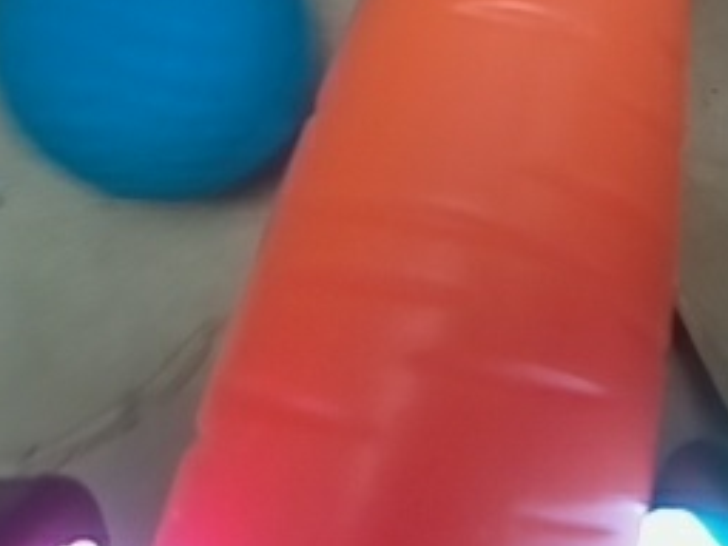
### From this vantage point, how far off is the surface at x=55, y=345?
138 millimeters

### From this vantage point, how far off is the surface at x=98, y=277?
139 millimeters

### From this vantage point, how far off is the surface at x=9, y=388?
138 millimeters

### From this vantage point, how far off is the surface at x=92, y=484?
139 millimeters

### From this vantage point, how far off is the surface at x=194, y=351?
141 millimeters

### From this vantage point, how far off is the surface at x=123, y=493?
140 millimeters

